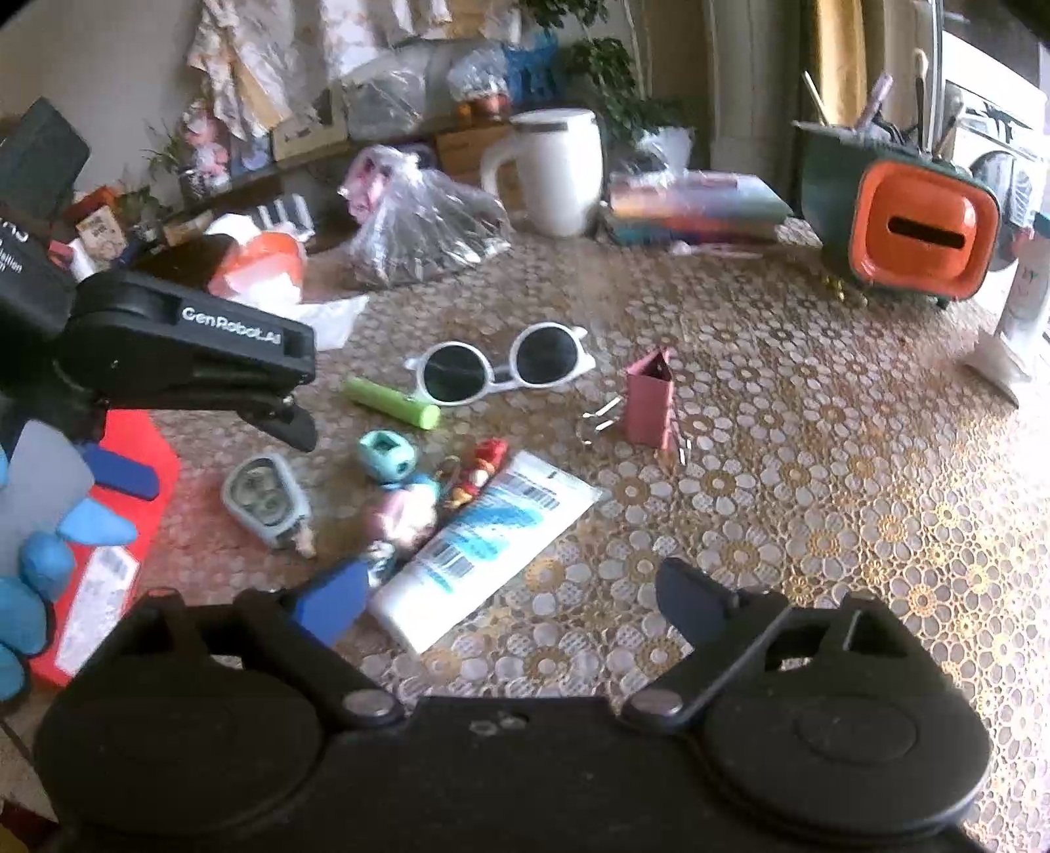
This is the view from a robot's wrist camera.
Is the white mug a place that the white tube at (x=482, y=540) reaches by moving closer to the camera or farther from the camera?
farther
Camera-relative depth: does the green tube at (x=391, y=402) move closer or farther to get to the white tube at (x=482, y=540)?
closer
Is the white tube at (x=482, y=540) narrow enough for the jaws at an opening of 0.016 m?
no
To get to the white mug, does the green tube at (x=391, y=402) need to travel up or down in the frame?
up
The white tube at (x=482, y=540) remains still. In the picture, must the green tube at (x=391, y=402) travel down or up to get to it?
down
